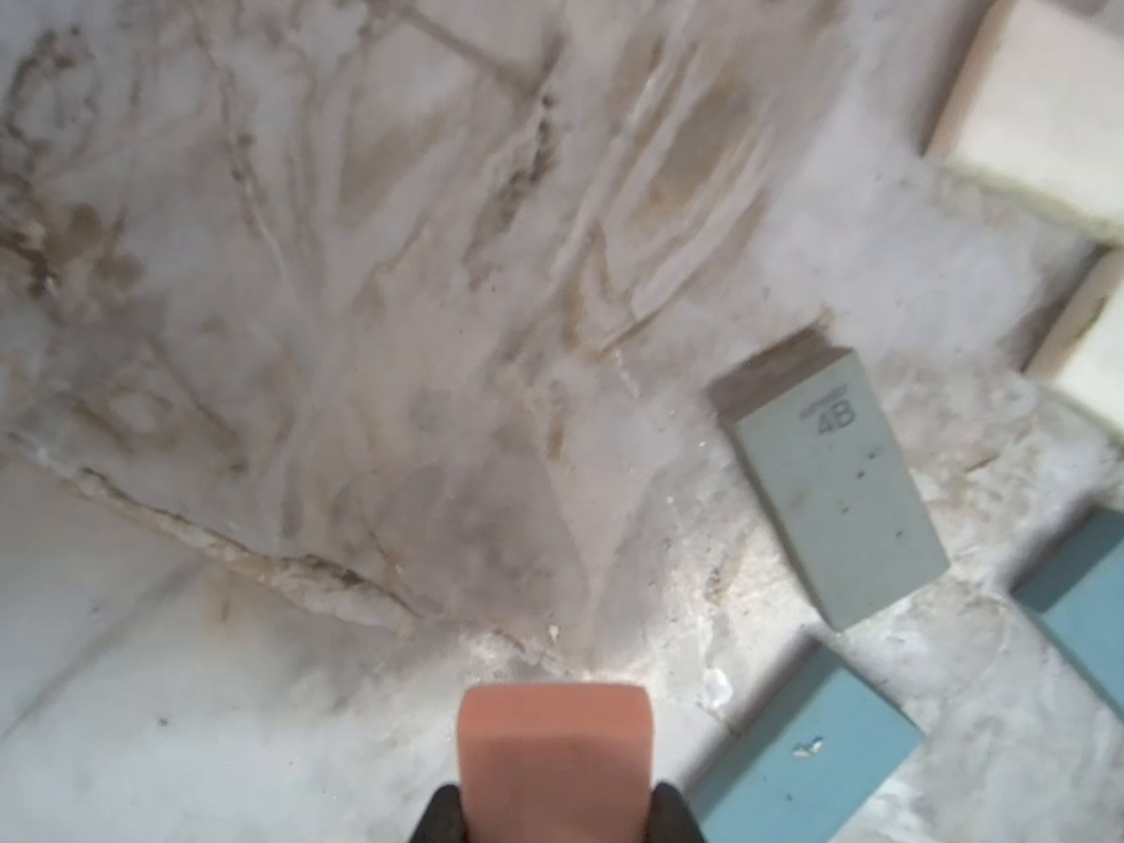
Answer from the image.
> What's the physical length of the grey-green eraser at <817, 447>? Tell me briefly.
4.4 cm, roughly.
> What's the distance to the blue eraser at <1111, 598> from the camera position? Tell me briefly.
12.4 cm, roughly.
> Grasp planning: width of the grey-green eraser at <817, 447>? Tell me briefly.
2.5 cm, roughly.
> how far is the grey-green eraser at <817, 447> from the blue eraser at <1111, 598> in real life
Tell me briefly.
~6.4 cm
